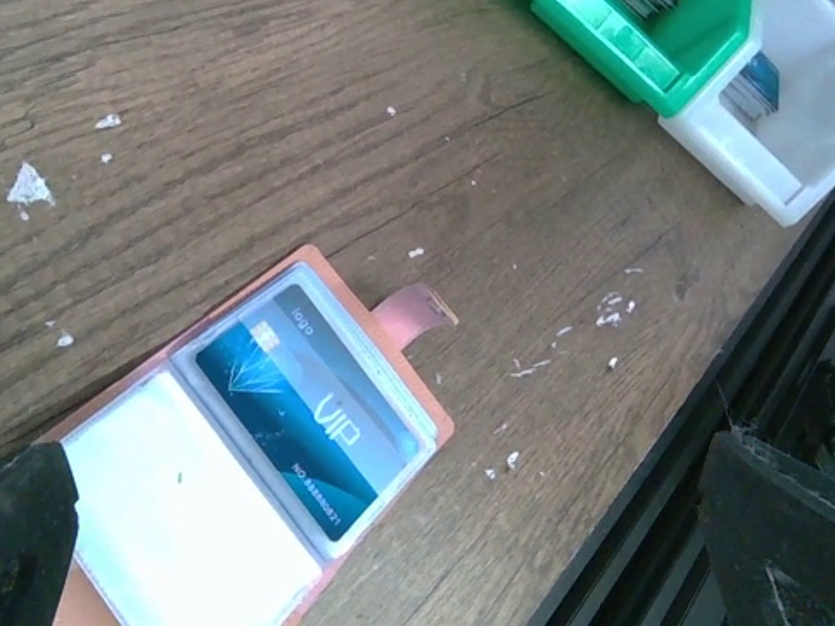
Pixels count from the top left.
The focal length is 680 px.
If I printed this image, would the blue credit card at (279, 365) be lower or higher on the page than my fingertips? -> Higher
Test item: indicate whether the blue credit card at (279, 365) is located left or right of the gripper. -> left
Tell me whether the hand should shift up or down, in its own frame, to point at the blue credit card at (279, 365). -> Down
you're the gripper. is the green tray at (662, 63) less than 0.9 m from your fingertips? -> Yes
